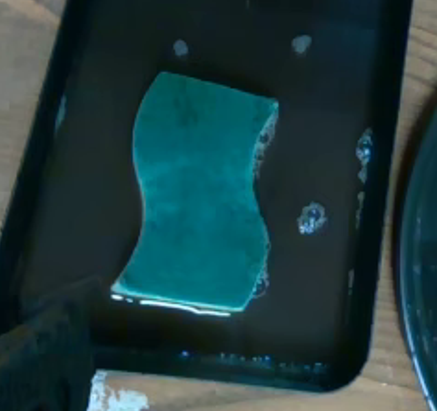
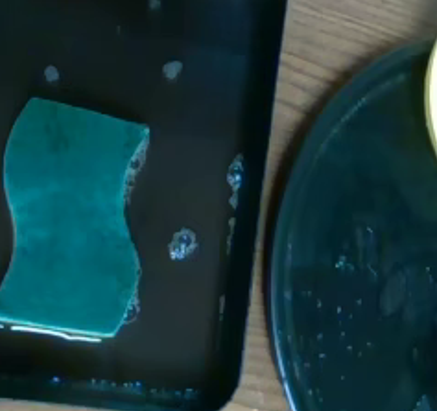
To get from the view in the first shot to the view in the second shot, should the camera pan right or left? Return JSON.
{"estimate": "right"}
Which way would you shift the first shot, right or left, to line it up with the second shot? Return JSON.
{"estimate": "left"}
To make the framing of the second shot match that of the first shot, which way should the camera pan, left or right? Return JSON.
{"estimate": "left"}
